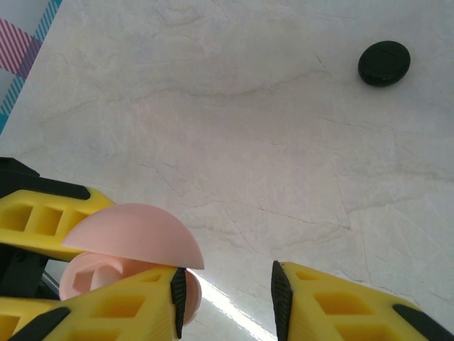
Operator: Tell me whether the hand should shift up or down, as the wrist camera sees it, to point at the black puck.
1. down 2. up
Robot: 2
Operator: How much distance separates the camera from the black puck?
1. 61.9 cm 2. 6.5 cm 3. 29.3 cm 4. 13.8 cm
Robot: 3
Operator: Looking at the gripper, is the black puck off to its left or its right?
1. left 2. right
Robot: 2
